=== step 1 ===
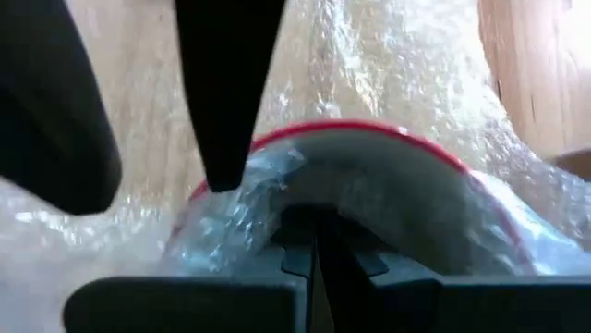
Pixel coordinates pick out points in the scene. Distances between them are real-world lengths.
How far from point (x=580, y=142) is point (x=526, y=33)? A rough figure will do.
~6 centimeters.
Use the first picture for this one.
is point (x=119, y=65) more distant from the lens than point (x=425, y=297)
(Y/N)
Y.
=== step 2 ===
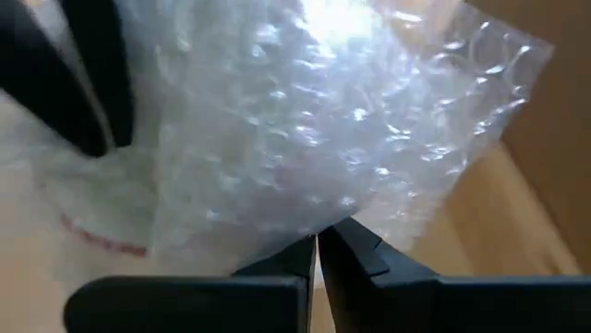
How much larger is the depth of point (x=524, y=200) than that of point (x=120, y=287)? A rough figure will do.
~10 centimeters.
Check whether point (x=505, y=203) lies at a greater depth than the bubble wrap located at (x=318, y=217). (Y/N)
Y.
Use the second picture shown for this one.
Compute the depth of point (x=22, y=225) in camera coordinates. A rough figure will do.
~14 centimeters.
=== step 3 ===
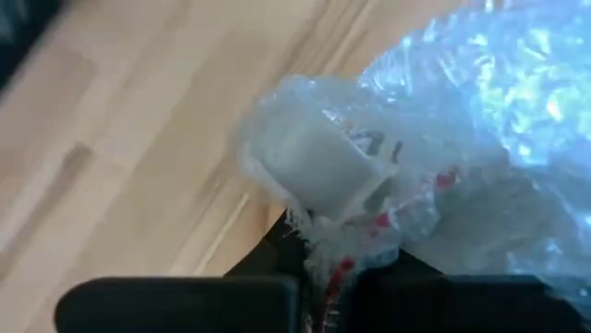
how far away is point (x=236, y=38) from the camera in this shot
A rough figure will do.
~25 centimeters.
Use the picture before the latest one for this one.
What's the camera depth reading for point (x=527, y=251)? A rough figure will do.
~13 centimeters.
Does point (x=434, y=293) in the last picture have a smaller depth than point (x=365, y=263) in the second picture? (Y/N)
Y.
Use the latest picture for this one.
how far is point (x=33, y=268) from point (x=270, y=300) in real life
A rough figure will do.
~28 centimeters.
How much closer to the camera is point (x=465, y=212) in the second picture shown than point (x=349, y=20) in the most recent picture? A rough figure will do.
13 centimeters.
